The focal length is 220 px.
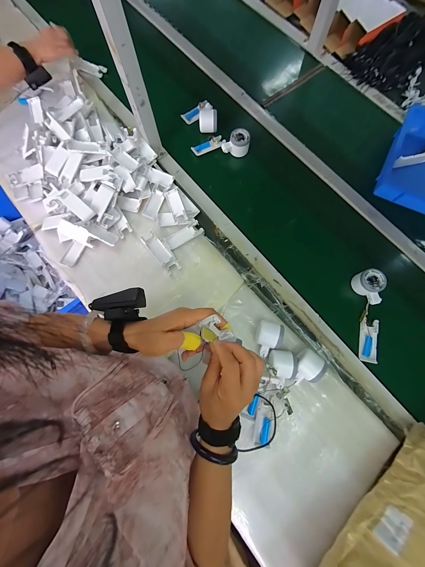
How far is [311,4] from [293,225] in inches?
31.12

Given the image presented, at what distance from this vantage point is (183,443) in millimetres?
297

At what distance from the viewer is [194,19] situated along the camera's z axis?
943mm

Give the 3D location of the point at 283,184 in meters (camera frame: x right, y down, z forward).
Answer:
(0.232, -0.323, 0.731)

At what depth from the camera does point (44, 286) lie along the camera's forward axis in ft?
2.65

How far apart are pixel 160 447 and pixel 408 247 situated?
772 mm

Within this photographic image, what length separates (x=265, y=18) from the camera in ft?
2.75

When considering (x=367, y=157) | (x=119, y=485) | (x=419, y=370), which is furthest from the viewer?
(x=367, y=157)

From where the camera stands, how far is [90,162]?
24.85 inches

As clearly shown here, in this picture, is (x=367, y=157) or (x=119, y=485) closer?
(x=119, y=485)

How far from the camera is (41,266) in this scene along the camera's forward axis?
80.5 cm

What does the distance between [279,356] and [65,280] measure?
1.884 ft

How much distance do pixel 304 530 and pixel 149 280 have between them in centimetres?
62.3

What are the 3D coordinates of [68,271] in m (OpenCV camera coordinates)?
(-0.381, -0.031, 0.591)

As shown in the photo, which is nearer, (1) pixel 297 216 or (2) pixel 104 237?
(2) pixel 104 237

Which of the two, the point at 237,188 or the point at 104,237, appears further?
the point at 237,188

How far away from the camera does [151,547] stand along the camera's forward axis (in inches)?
7.61

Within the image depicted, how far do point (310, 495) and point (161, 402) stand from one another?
0.41 m

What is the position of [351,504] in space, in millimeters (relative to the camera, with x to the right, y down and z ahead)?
(286, 453, 460)

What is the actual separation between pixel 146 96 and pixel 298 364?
2.450ft

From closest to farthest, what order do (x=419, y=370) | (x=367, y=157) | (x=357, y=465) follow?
(x=357, y=465)
(x=419, y=370)
(x=367, y=157)

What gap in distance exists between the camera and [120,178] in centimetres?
61.4

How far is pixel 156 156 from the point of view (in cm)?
65.9
